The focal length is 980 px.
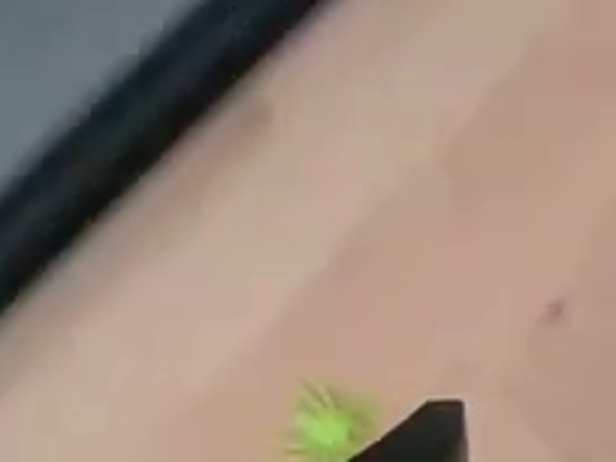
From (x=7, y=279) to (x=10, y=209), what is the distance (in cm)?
2.1

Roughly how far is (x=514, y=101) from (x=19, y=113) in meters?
1.341

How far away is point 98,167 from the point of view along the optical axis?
1.022 feet

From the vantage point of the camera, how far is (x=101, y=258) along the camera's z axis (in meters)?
0.321

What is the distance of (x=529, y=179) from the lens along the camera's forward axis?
27.6 cm

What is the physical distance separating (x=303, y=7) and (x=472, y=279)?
10.8 cm

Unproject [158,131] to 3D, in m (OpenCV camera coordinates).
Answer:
(-0.043, -0.030, 0.317)

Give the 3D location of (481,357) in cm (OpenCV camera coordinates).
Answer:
(4.7, 3.4, 26.2)

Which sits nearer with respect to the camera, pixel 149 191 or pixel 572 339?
pixel 572 339

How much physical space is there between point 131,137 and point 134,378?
72 mm

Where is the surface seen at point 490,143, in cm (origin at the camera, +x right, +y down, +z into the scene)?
(5.4, -2.6, 28.6)

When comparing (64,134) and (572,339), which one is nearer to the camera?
(572,339)

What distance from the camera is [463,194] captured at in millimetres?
283

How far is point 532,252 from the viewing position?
0.878 ft

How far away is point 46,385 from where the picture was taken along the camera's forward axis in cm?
31.0

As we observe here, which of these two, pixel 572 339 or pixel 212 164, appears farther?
pixel 212 164

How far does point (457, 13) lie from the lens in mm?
307

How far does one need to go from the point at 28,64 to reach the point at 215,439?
1.374 m

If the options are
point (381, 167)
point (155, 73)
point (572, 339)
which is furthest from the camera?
point (155, 73)

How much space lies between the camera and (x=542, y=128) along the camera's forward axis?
0.281 metres

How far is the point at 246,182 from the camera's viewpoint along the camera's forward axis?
312mm

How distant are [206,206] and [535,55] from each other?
0.110 metres

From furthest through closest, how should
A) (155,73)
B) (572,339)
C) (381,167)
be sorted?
(155,73), (381,167), (572,339)
